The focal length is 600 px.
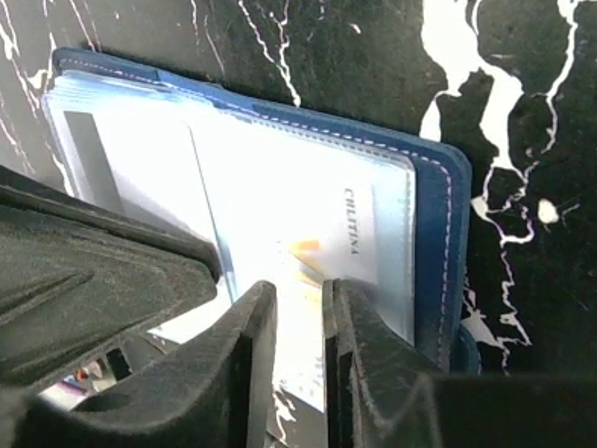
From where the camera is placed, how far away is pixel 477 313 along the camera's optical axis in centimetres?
13.1

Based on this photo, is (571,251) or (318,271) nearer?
(571,251)

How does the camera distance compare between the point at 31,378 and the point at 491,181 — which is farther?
the point at 31,378

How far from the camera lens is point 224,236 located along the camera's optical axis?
177 mm

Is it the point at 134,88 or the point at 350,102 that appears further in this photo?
the point at 134,88

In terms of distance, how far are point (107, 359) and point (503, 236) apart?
294 mm

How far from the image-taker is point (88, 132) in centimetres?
19.3

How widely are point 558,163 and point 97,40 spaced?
0.151 metres

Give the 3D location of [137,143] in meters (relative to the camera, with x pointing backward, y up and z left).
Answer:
(-0.181, 0.024, 0.048)

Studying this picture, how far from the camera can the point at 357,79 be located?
124 millimetres

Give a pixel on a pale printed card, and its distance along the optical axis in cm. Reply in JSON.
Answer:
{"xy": [331, 234], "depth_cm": 14.4}

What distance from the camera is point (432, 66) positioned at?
110 millimetres

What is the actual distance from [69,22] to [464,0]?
149 millimetres

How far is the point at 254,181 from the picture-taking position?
0.154 m

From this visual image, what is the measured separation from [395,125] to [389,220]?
0.021 metres

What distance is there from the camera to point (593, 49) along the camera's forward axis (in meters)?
0.088

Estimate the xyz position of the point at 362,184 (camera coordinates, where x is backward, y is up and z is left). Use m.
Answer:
(-0.129, 0.009, -0.014)

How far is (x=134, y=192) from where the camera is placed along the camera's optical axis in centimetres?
19.7
